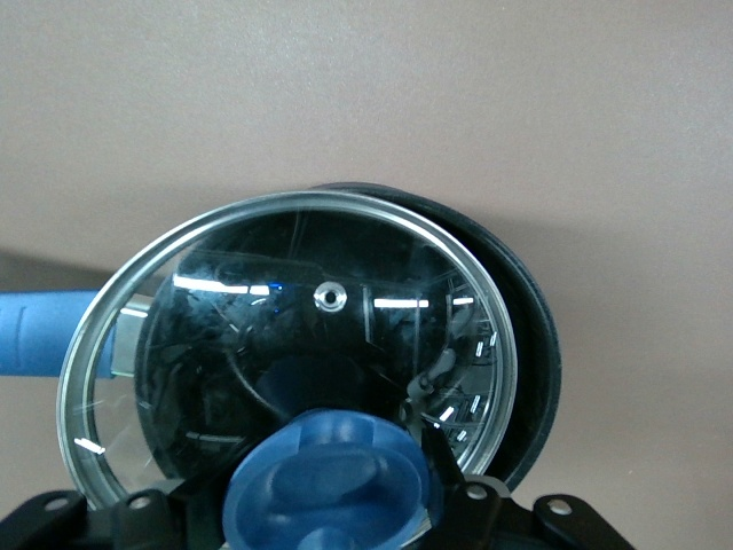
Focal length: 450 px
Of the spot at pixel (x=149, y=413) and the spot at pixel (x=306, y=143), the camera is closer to the spot at pixel (x=149, y=413).
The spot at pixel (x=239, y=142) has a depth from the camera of 222 mm.
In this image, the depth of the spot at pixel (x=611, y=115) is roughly 228 mm.
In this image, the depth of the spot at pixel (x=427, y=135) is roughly 226 mm.
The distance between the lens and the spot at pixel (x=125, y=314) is 156 mm.
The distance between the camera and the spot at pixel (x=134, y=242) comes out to 235 mm.
